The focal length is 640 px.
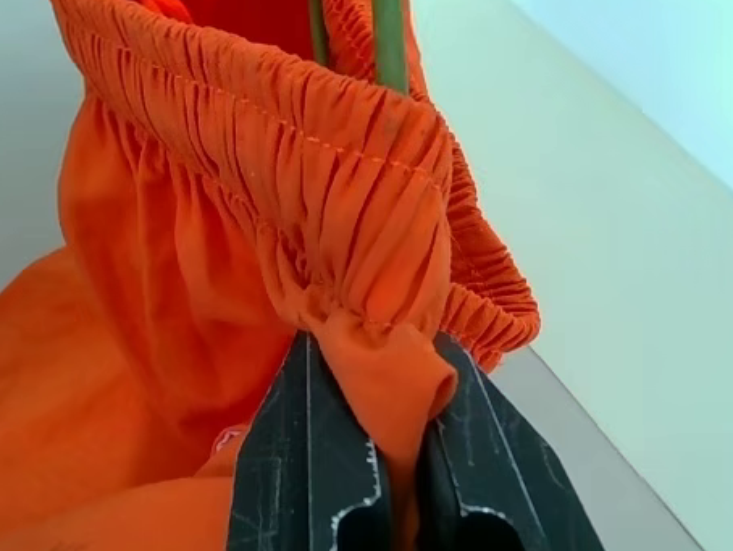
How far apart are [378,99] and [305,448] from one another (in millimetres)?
38

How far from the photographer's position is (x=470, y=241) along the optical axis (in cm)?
13.4

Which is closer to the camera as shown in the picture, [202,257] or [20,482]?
[202,257]

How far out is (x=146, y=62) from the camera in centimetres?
10.0

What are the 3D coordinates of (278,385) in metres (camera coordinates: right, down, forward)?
(-0.010, 0.012, 0.071)

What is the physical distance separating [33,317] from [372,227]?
22.7 cm

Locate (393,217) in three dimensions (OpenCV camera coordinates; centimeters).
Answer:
(0.3, -0.6, 7.2)

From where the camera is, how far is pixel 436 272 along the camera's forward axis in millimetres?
74

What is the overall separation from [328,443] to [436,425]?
0.01 metres

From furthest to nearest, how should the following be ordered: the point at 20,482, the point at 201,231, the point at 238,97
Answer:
the point at 20,482
the point at 201,231
the point at 238,97

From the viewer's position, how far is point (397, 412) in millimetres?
66

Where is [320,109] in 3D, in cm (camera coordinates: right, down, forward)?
(-0.5, -1.9, 7.4)

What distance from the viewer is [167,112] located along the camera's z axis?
10.0cm

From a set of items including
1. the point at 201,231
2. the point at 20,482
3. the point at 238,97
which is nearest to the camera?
the point at 238,97

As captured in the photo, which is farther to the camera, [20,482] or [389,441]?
[20,482]

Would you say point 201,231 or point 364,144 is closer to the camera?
point 364,144

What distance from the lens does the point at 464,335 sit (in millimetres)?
116

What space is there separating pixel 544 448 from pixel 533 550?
0.01m

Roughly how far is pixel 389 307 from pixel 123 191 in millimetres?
92

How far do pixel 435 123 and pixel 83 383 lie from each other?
0.680 feet

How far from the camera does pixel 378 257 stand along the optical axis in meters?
0.07

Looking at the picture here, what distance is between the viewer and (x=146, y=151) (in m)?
0.12

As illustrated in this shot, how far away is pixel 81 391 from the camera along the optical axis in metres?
0.23
